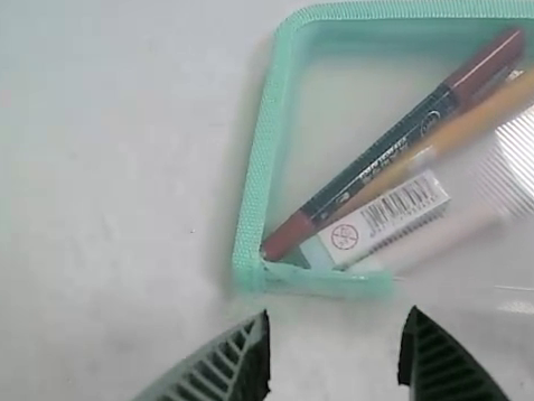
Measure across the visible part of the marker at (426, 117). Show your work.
True size ≈ 14.3 cm
Edge pixels: (262, 252), (523, 38)
Apparent size = √((523 − 262)² + (252 − 38)²) = 338 px
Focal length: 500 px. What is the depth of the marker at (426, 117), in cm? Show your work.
Depth = focal length × true size ÷ apparent size = 500 × 14.3 ÷ 338 = 21.2 cm
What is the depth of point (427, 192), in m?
0.21
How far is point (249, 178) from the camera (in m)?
0.21
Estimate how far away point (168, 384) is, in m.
0.10
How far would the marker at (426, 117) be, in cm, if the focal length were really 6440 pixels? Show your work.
Depth = focal length × true size ÷ apparent size = 6440 × 14.3 ÷ 338 = 272.5 cm
